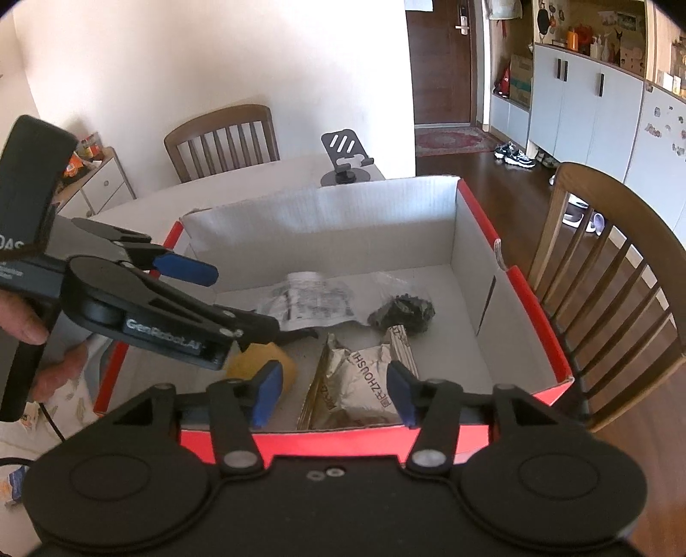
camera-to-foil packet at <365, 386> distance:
21 cm
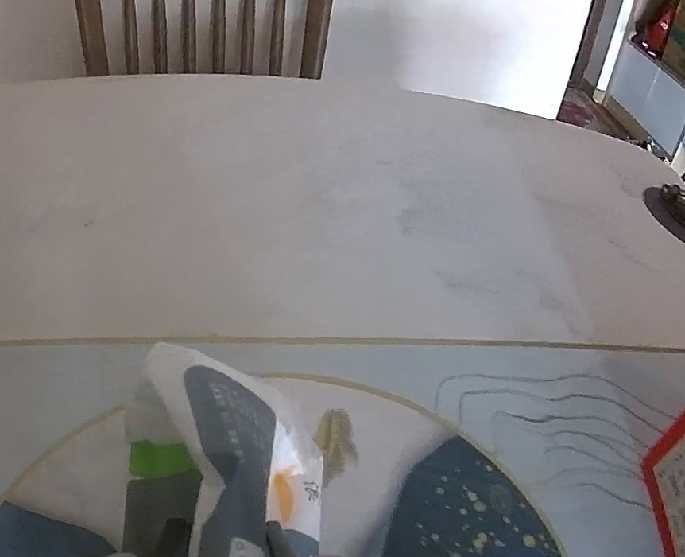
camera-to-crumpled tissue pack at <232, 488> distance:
12 cm
